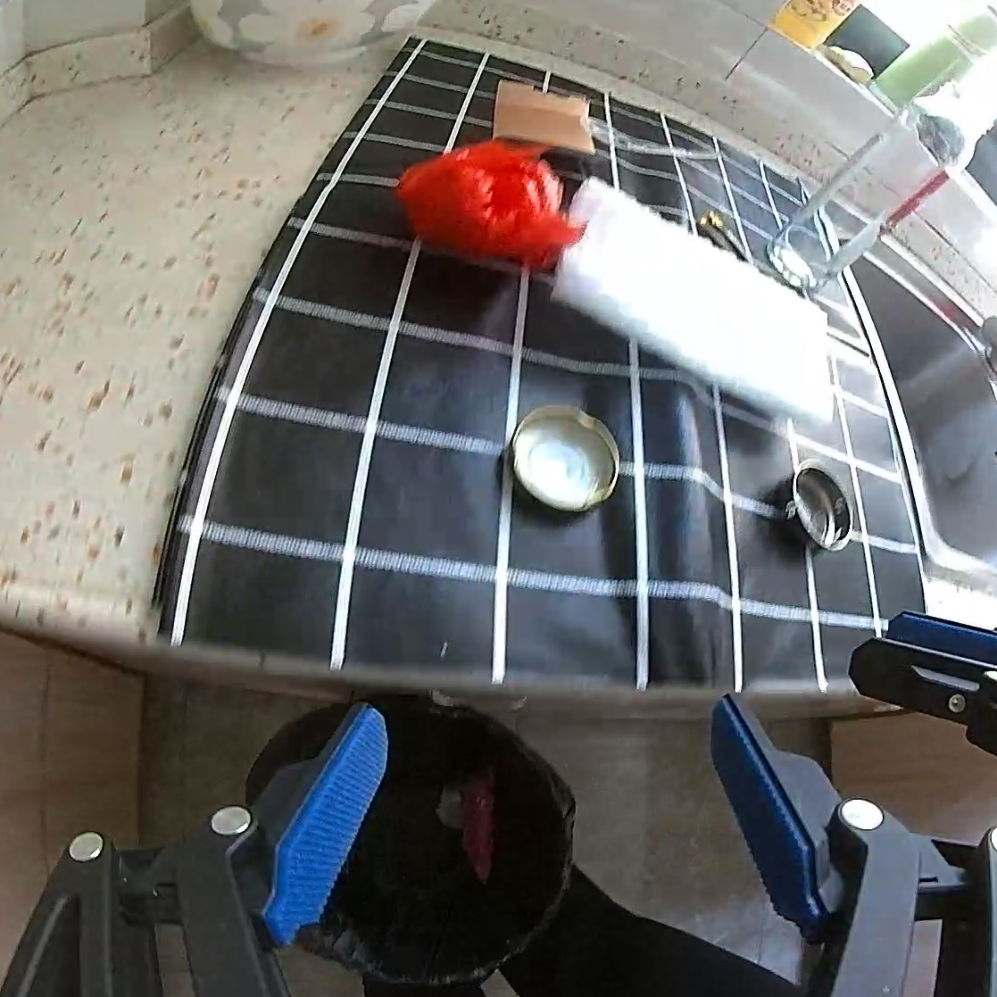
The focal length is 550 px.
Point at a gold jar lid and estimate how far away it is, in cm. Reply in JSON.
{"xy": [564, 457], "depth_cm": 20.6}
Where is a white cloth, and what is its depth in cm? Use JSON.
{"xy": [694, 304], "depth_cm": 22.1}
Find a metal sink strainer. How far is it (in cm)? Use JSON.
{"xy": [820, 502], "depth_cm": 25.0}
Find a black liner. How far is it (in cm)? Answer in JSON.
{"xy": [427, 904], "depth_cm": 45.5}
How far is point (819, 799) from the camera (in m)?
0.078
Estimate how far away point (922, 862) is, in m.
0.063
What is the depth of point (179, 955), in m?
0.586
